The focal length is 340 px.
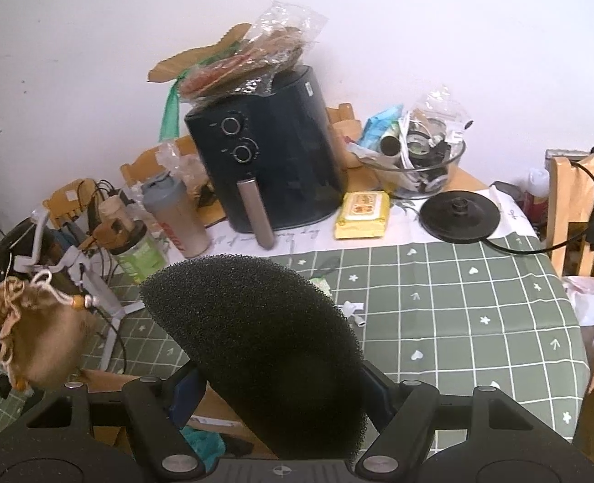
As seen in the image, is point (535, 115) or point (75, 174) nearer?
point (535, 115)

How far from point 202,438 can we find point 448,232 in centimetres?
47.9

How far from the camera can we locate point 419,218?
0.606m

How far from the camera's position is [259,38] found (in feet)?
1.560

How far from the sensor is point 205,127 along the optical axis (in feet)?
1.882

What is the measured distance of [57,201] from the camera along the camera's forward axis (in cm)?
130.9

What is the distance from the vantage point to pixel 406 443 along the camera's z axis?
0.057 meters

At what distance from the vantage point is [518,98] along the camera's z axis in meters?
0.697

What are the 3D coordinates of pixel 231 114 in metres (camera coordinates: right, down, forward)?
(-0.106, -0.215, 0.540)

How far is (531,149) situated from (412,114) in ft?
1.405

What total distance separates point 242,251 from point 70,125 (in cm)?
98.3

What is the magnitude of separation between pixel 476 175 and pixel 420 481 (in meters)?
0.980

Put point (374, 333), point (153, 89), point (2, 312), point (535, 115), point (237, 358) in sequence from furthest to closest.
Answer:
point (153, 89) → point (535, 115) → point (374, 333) → point (2, 312) → point (237, 358)

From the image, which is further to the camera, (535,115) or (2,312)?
(535,115)

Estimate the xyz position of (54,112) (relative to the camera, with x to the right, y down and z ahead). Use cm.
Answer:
(-93.7, -55.1, 104.1)

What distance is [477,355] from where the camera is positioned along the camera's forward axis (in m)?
0.367

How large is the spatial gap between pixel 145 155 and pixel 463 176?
0.976 metres

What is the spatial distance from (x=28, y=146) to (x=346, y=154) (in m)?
1.400

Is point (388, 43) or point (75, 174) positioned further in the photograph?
point (75, 174)

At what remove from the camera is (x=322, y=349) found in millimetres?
117

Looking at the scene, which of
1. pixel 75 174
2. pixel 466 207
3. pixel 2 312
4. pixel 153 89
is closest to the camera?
pixel 2 312

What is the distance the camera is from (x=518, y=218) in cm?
53.2

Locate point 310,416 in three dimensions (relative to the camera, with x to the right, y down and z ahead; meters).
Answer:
(0.006, 0.066, 0.119)
